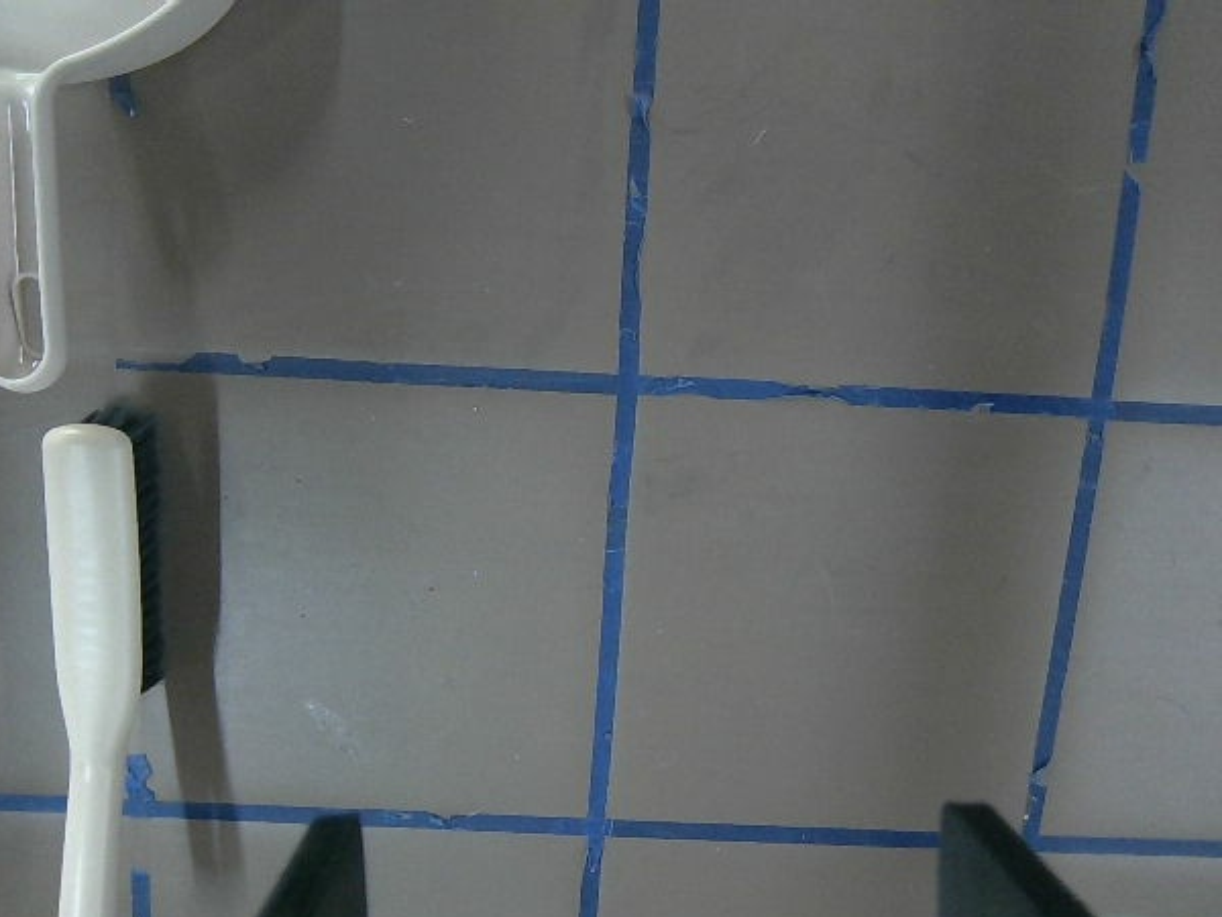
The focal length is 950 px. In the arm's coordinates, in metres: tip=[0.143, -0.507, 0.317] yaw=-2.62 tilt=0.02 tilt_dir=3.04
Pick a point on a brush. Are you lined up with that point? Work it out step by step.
Brush: pixel (94, 612)
Where the gripper would land: (589, 526)
Gap right in the picture ≈ -0.224 m
Gap up in the picture ≈ -0.025 m
Picture right, in the arm's axes = (cos(yaw), sin(yaw)) = (cos(-2.62), sin(-2.62)) = (-0.867, -0.498)
Picture up, in the arm's axes = (-sin(yaw), cos(yaw)) = (0.498, -0.867)
Move = gap right × picture right + gap up × picture up = -0.224 × (-0.867, -0.498) + (-0.025) × (0.498, -0.867) = (0.182, 0.133) m
Target = tip + move = (0.143, -0.507) + (0.182, 0.133) = (0.325, -0.374) m
Length of the move = √(0.182² + 0.133²) = 0.225 m
Lined up (within 0.02 m)? 0.225 ≥ 0.02, so no
